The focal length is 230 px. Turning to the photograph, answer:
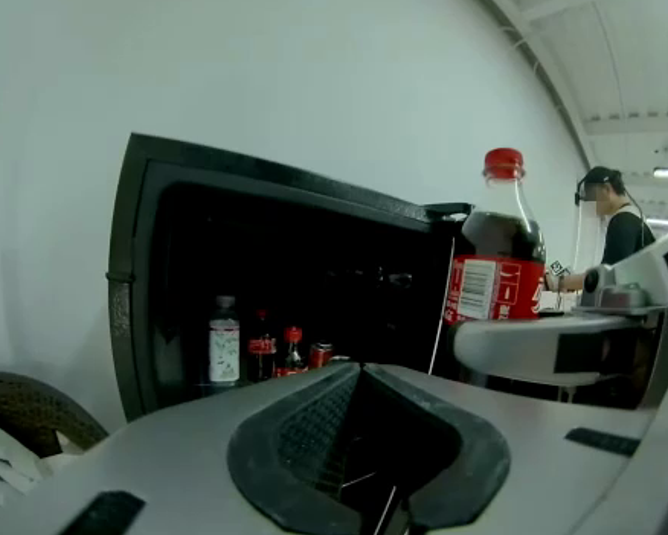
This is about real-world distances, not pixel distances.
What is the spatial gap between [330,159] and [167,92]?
1.453ft

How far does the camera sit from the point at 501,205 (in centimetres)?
13.4

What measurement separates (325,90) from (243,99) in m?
0.236

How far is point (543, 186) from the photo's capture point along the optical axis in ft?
4.201

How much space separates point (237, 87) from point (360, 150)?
378 millimetres

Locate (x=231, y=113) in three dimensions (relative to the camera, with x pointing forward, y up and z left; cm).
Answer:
(46.7, 36.5, 25.3)

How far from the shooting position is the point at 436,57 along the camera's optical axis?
2.273 feet

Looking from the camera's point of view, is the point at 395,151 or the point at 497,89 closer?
the point at 395,151

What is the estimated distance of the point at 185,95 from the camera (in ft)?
1.336

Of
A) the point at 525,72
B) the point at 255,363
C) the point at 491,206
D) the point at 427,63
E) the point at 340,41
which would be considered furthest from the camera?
the point at 525,72

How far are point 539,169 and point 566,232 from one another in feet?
3.526

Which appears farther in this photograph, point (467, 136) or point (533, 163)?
point (533, 163)

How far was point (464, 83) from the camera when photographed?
2.546 ft

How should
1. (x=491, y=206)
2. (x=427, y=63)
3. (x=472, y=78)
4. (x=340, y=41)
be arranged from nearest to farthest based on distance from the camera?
(x=491, y=206) → (x=340, y=41) → (x=427, y=63) → (x=472, y=78)

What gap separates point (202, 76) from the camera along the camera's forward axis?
16.26 inches

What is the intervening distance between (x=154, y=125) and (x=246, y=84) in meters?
0.239

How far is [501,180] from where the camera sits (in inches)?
5.56

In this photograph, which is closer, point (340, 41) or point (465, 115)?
point (340, 41)

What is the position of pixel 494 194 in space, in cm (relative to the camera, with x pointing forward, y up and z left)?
(14.2, 5.4, -11.8)

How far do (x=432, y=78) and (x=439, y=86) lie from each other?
48 millimetres

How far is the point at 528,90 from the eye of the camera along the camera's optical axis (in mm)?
1070

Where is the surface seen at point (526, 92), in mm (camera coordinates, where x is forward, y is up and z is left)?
(1059, 1257, -1361)

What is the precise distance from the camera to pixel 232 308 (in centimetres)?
43.4
